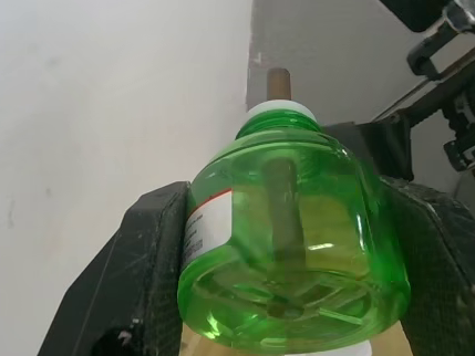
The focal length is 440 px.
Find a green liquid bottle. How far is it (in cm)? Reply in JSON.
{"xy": [295, 267], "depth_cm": 6.9}
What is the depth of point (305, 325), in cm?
8.2
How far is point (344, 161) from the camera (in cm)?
8.4
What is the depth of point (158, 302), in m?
0.066
